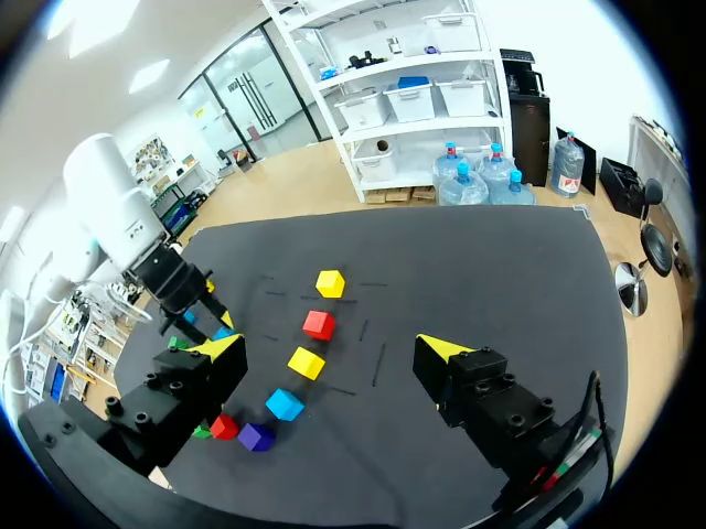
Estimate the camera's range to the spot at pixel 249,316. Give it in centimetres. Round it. roughly 40 centimetres
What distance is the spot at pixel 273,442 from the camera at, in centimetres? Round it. roughly 22 centimetres
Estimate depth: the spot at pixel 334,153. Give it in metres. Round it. roughly 2.91 metres
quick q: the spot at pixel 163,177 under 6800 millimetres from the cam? yes
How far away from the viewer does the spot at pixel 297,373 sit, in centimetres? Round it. roughly 29 centimetres
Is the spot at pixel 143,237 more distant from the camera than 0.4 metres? no
